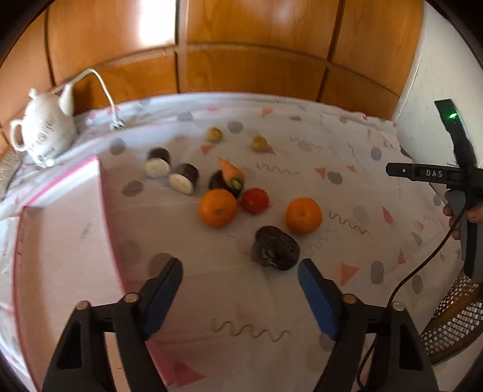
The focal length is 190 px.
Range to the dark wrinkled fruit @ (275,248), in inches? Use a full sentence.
From the viewpoint of this photo, the dark wrinkled fruit @ (275,248) is 6.0in away.

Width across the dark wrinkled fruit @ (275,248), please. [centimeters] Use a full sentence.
The real-world width of the dark wrinkled fruit @ (275,248) is close to 4.4cm.

